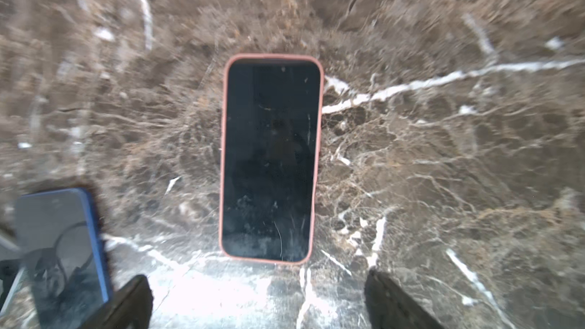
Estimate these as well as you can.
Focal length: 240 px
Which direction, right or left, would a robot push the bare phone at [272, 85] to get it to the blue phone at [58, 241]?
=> left
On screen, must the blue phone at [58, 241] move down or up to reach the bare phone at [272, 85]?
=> up
